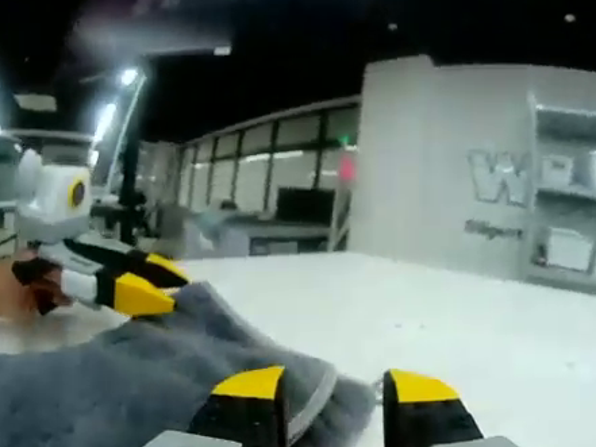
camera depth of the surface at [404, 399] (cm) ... 8
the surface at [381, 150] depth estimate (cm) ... 279
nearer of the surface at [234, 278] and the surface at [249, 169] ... surface at [234, 278]
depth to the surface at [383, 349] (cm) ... 27
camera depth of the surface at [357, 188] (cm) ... 295
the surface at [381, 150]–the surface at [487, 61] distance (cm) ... 151
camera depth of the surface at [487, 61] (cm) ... 203
